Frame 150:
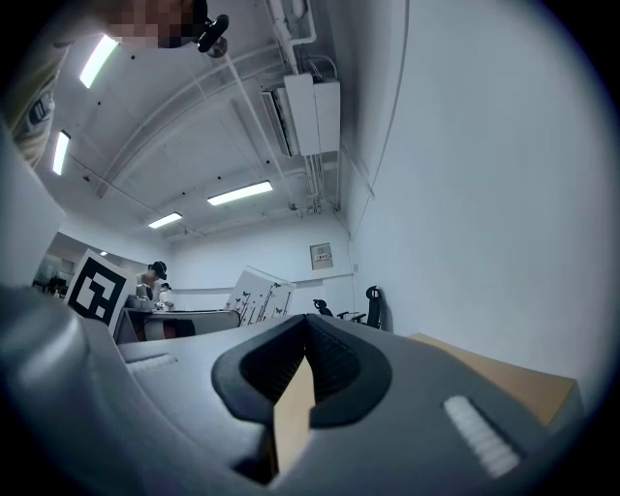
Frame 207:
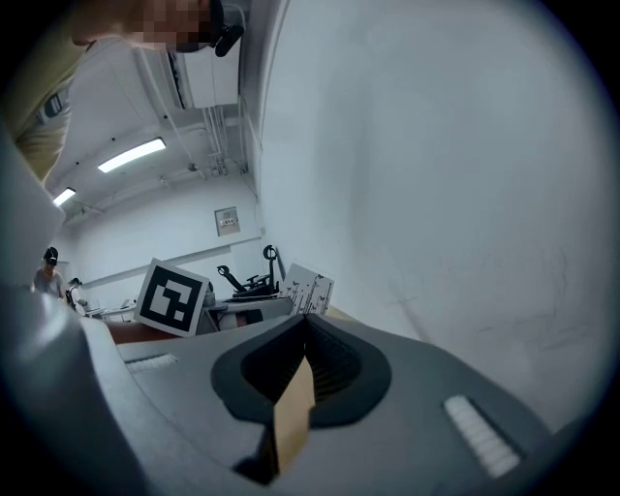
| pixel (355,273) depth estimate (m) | 0.4 |
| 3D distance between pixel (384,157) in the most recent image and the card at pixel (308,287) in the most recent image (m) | 0.3 |
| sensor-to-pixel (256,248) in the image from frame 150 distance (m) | 3.2 |
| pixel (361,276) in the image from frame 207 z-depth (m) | 0.4 |
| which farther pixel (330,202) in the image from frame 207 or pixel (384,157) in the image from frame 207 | pixel (330,202) in the image from frame 207 |
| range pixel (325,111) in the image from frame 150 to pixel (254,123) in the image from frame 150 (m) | 1.0 |
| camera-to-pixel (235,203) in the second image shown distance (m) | 2.6 |
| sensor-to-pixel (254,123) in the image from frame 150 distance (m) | 1.6 |
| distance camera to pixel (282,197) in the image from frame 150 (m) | 2.9 |
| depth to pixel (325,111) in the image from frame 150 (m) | 1.2 |
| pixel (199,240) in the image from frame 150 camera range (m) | 3.5 |
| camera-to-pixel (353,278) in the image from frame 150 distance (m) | 2.7 |
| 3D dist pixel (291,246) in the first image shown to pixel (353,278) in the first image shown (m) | 1.4 |
